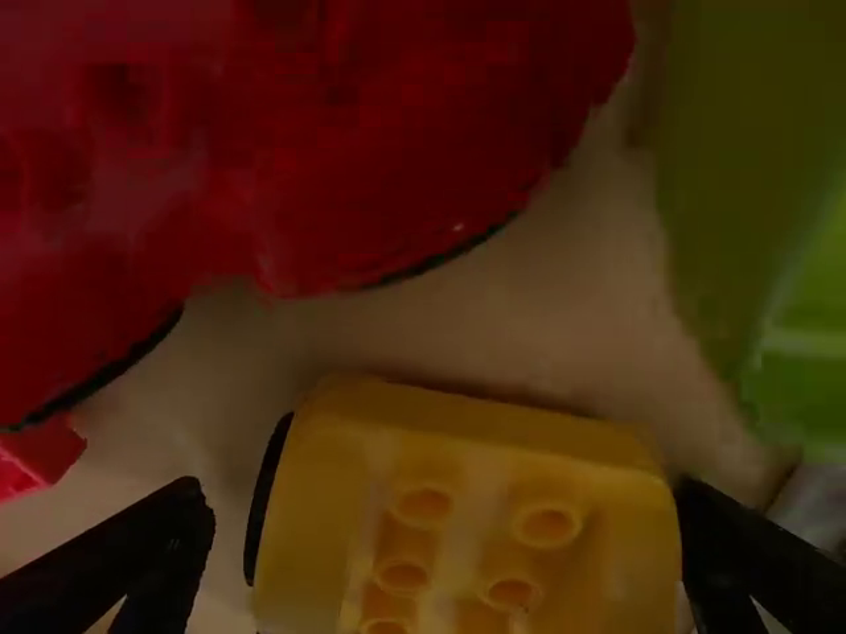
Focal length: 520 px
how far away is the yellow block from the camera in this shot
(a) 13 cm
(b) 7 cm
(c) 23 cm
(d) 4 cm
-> b
